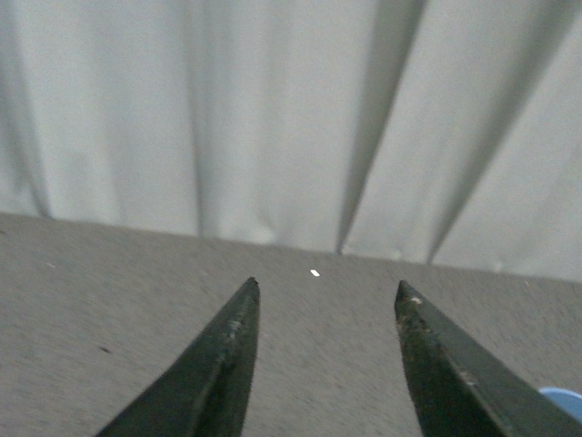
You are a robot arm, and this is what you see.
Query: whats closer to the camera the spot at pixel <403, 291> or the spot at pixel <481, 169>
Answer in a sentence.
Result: The spot at pixel <403, 291> is nearer the lens.
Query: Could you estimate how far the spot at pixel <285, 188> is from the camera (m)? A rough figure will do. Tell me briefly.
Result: Maybe 0.45 metres.
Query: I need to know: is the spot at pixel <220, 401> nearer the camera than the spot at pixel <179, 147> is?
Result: yes
